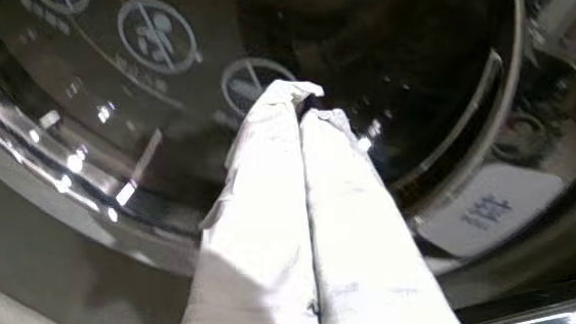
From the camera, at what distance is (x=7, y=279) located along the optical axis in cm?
79.5

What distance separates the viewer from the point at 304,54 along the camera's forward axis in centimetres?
41.6

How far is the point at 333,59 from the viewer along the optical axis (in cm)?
41.2

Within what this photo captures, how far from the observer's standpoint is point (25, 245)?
2.277 feet

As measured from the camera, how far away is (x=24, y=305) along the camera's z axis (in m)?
0.83

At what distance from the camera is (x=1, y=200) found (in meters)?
0.63

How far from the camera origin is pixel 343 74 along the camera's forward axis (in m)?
0.42
